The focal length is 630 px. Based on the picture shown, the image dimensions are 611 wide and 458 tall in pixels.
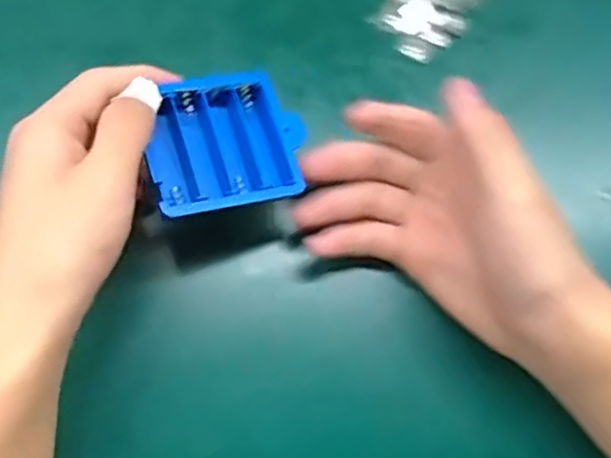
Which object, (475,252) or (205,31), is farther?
(205,31)

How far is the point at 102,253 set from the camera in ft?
0.797

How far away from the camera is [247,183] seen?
0.297 meters

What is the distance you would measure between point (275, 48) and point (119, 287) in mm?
164

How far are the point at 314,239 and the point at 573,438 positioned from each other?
0.159 m

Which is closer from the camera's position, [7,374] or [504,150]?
[7,374]

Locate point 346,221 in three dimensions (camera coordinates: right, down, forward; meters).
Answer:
(0.020, -0.004, 0.328)

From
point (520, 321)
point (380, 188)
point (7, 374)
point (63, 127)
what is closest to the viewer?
point (7, 374)

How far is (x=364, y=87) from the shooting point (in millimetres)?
369

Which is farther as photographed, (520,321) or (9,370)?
(520,321)

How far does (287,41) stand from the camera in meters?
0.371

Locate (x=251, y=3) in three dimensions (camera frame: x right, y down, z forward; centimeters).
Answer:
(-3.2, -13.1, 37.5)

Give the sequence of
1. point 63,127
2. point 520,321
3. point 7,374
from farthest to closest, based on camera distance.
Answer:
1. point 520,321
2. point 63,127
3. point 7,374

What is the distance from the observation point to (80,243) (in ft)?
0.761

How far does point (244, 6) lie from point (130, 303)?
0.605 feet

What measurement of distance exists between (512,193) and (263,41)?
0.566 ft

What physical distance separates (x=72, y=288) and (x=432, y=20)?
262 millimetres

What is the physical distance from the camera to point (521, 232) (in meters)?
0.275

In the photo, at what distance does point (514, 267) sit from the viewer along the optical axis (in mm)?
282

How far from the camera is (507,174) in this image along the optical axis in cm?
27.5

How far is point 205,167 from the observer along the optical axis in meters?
0.295

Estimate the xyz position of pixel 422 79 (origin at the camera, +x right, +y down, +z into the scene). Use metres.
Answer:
(0.065, -0.084, 0.376)

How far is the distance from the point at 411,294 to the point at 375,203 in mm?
51
